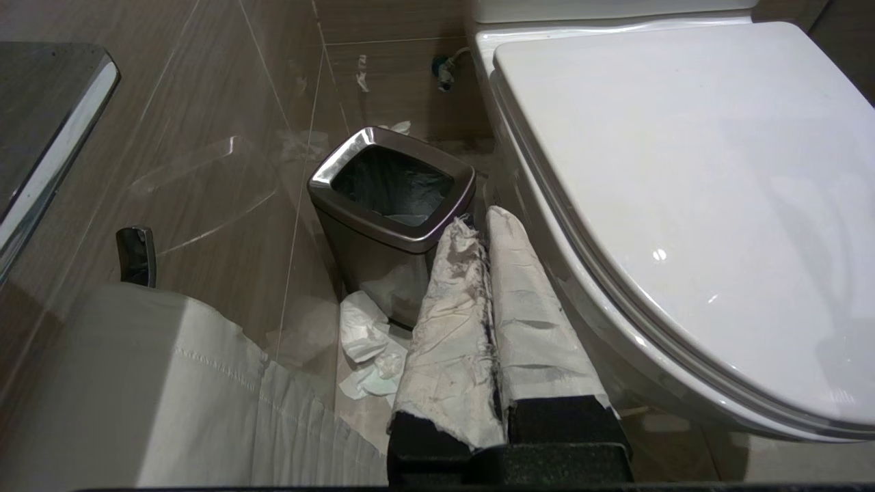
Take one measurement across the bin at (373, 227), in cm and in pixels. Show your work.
Physical span: about 27.8 cm
Endpoints: (346, 286), (414, 139)
Span in the image = sqrt((414 - 346)^2 + (286 - 139)^2) = 162 px
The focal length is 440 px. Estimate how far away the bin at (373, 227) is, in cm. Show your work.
Distance = focal length * physical span / span in the image = 440 * 27.8 / 162 = 75.5 cm
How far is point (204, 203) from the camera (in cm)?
34.8
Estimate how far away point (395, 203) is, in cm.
75.0
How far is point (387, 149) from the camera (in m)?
0.686
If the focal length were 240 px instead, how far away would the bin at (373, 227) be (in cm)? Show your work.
Distance = focal length * physical span / span in the image = 240 * 27.8 / 162 = 41.2 cm
